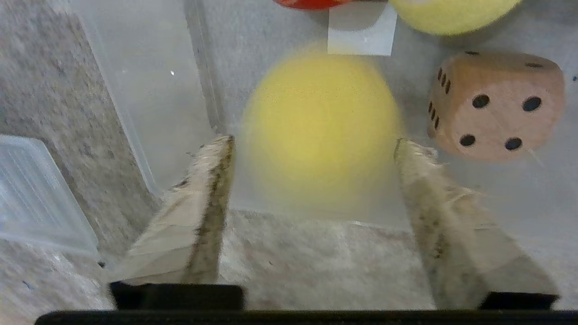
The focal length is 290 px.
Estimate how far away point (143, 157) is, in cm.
29.6
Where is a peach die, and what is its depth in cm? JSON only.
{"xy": [496, 104], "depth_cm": 14.5}
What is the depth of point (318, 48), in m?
0.20
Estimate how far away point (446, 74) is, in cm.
16.8
